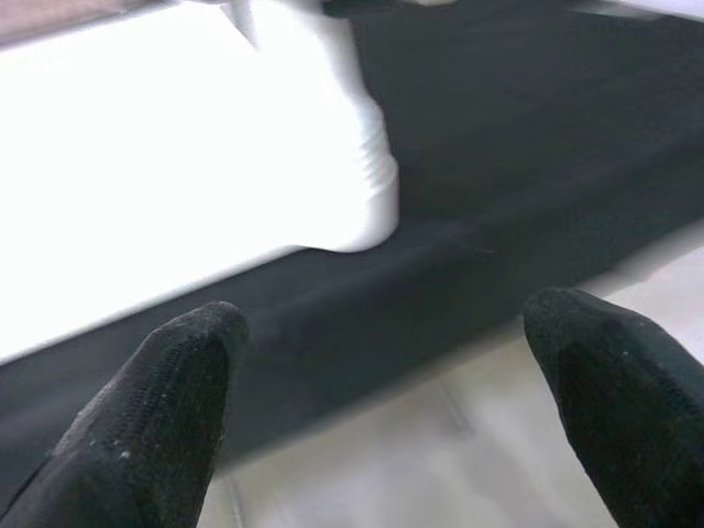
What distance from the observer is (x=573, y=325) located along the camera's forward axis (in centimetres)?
8.1

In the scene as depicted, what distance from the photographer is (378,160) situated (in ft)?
0.81

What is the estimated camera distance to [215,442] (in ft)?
0.26

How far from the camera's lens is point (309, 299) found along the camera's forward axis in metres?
0.26

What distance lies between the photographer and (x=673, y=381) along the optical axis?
0.06 metres

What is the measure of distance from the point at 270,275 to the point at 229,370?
182 millimetres

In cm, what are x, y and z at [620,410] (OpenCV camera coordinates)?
(4.0, 2.3, 6.7)

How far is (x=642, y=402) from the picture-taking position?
0.206ft

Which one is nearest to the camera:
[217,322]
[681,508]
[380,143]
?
[681,508]

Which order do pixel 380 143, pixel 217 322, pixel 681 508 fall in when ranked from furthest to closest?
pixel 380 143 → pixel 217 322 → pixel 681 508

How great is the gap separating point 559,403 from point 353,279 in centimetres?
18.4

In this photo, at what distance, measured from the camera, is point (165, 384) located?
0.07 m

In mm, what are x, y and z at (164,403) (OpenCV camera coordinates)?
(-27, 20, 64)

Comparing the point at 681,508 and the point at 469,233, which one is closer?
the point at 681,508

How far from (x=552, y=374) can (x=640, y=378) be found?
2.6cm

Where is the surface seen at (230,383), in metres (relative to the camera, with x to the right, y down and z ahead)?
(-0.024, 0.024, 0.087)

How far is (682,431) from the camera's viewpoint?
0.195 ft

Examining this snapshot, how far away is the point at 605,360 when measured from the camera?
0.232ft

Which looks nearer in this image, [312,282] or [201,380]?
[201,380]

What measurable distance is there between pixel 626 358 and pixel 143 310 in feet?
0.79

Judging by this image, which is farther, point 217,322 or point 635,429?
point 217,322
